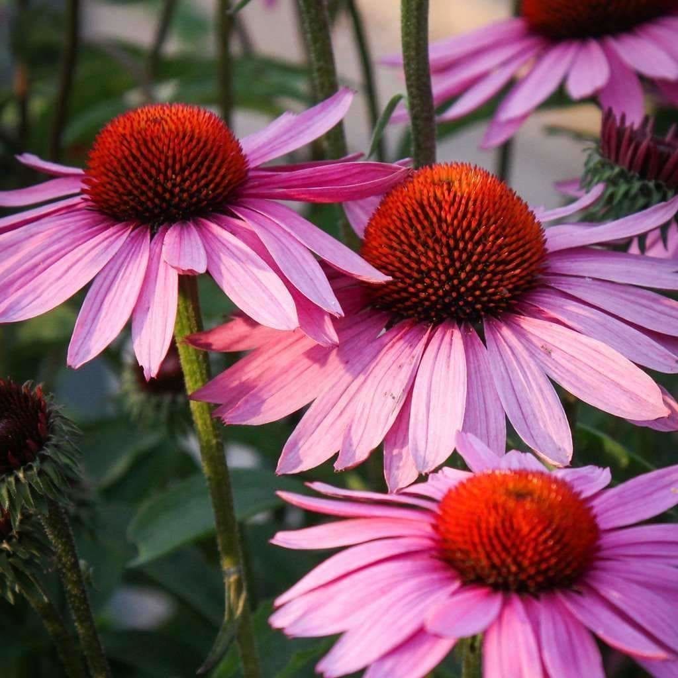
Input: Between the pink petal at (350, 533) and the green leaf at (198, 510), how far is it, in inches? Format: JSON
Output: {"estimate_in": 5.0}
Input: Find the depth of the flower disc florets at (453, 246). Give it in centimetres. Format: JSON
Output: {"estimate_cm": 33.9}
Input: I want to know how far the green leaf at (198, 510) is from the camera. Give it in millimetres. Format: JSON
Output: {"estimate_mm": 411}
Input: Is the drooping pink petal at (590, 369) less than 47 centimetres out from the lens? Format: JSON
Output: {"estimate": true}
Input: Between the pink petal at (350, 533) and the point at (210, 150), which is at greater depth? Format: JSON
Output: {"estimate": "point at (210, 150)"}
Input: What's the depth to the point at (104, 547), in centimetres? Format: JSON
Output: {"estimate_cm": 47.0}
